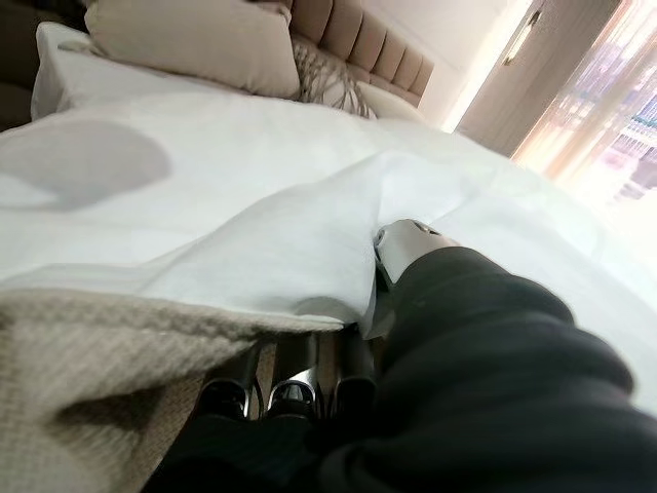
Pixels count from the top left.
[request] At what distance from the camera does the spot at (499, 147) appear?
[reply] 2.296 m
